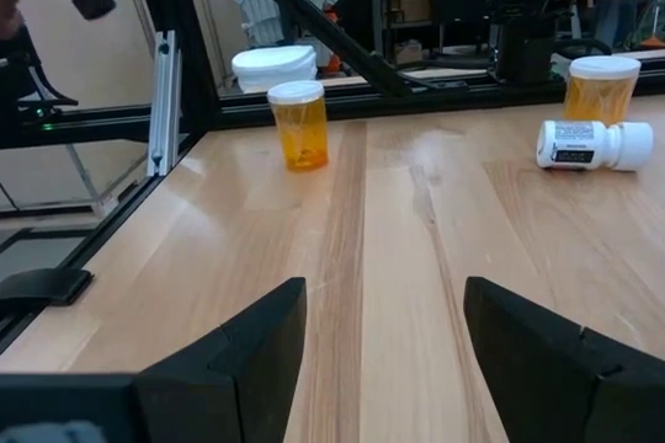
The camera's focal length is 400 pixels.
Fingertips: closer than 60 centimetres to the white bottle? Answer yes or no.
yes
you're the gripper. is the white cap seen at (293, 92) less than 14 centimetres from your fingertips? Answer yes or no.
no
